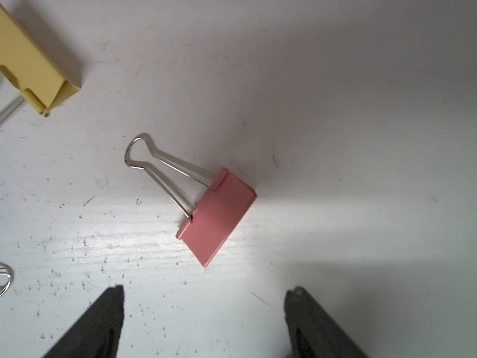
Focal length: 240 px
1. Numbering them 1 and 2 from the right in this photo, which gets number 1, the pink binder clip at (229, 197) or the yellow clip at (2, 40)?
the pink binder clip
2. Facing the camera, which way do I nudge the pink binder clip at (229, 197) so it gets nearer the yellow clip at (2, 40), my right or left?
right
